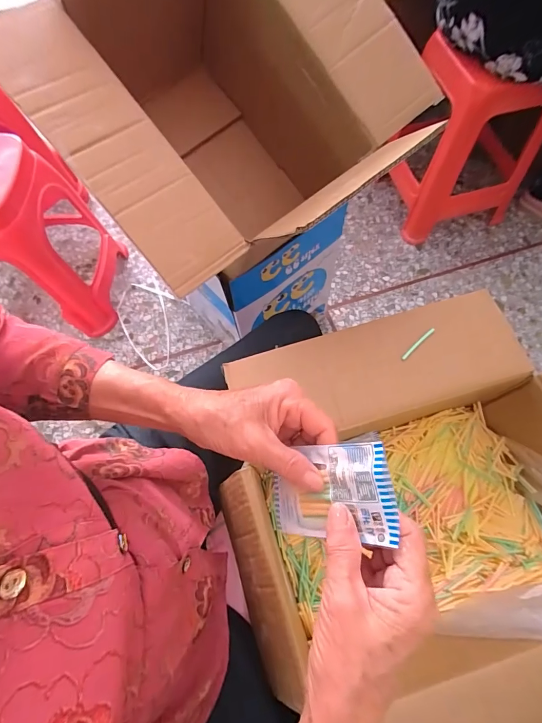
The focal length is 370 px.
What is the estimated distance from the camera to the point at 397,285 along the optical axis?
4.011 feet

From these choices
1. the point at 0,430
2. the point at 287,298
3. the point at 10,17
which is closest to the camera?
the point at 0,430

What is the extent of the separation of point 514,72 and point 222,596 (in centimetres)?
116.3

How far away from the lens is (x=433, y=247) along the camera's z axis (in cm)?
126.8

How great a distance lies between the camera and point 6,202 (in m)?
0.828

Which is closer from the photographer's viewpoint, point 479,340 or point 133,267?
point 479,340

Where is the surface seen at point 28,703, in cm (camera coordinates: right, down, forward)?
(-11.9, 16.8, 18.2)

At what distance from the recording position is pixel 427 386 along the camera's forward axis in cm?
47.7

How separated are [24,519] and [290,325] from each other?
0.479 meters

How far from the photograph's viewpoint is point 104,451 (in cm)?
43.3

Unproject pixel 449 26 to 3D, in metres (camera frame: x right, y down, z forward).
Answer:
(0.426, -0.797, 0.885)

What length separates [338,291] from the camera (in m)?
1.219

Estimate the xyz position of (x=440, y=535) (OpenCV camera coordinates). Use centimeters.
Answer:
(26.6, 27.3, 58.4)

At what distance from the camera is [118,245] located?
4.173 ft

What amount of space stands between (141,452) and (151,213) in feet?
0.958

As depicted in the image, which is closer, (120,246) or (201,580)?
(201,580)

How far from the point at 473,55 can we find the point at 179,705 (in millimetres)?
1279

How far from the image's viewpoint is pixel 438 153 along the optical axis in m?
1.063

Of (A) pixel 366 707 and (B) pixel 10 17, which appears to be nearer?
(A) pixel 366 707

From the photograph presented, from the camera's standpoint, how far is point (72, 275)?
1.024 m

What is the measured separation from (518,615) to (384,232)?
116.3 cm

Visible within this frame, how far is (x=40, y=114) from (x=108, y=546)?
46.0cm

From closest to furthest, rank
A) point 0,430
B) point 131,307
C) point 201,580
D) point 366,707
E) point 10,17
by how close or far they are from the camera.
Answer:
point 366,707 → point 0,430 → point 201,580 → point 10,17 → point 131,307
